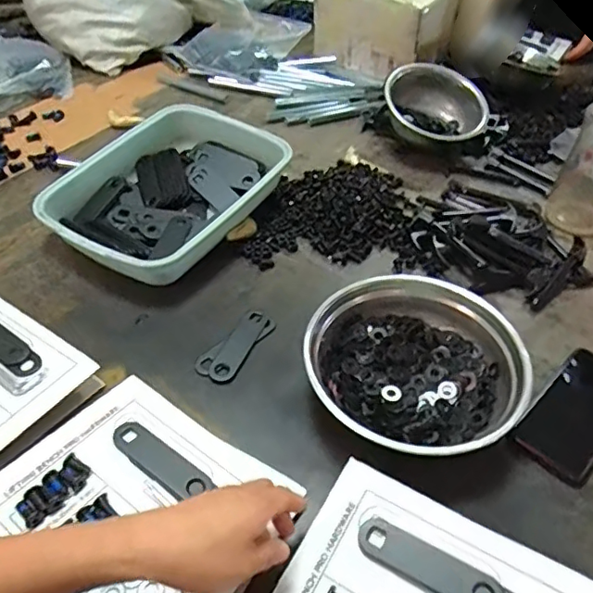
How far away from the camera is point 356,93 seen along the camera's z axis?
3.544 feet

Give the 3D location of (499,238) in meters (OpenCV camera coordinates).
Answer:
(0.264, -0.075, 0.718)

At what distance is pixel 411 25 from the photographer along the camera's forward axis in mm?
1042

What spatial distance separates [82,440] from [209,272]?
10.96 inches

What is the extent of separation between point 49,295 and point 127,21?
763mm

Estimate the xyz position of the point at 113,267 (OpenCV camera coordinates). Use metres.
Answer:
(-0.222, -0.035, 0.669)

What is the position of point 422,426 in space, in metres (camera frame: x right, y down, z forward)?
(0.124, 0.128, 0.544)

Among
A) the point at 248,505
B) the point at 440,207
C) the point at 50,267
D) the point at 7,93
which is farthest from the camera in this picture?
the point at 7,93

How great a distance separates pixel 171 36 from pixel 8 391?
0.95 m

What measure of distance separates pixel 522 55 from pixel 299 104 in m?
0.47

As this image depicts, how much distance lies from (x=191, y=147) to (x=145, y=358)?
397mm

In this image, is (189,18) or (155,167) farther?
(189,18)

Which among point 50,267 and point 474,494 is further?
point 50,267

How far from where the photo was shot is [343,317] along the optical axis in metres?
0.62

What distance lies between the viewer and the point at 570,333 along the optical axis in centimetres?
66.7

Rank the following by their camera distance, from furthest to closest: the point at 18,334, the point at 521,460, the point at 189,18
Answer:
the point at 189,18, the point at 18,334, the point at 521,460

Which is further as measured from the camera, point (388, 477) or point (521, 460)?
point (521, 460)

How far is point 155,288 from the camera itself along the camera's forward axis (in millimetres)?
685

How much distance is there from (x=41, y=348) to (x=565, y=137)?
32.88 inches

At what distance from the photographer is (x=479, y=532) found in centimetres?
44.4

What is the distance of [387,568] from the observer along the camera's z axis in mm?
432

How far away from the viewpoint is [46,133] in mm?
958

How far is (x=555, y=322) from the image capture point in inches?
26.76
